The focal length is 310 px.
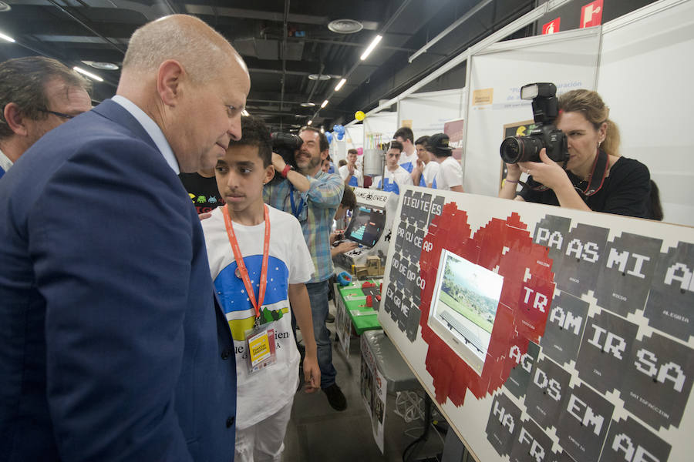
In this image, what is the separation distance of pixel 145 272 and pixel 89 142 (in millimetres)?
202

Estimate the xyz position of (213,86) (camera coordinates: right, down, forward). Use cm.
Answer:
(-29, -31, 67)

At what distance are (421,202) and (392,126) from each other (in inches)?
268

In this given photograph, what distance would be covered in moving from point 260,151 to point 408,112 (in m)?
4.59

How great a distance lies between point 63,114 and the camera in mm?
1460

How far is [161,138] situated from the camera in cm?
64

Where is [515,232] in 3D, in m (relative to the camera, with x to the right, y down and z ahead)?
(0.49, 0.00, 0.91)

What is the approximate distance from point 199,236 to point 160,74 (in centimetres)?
33

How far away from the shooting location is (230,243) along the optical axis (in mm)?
1205

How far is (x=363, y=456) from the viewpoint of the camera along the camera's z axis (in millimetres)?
1931

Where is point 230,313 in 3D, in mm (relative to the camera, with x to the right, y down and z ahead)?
(-422, 299, 1142)

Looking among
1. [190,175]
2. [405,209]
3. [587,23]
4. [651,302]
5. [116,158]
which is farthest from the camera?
[587,23]

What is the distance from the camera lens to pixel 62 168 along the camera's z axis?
0.43 m

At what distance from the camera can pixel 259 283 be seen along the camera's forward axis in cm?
121

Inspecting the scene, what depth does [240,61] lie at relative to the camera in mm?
790

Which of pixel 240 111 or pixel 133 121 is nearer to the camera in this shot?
pixel 133 121

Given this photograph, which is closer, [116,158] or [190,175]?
[116,158]

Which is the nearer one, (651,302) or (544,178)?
(651,302)

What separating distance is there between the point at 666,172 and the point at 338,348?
2920 millimetres

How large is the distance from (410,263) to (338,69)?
9.93 m

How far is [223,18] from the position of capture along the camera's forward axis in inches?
268

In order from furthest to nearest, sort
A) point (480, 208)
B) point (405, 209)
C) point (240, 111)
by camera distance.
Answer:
point (405, 209), point (480, 208), point (240, 111)

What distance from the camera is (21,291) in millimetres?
473
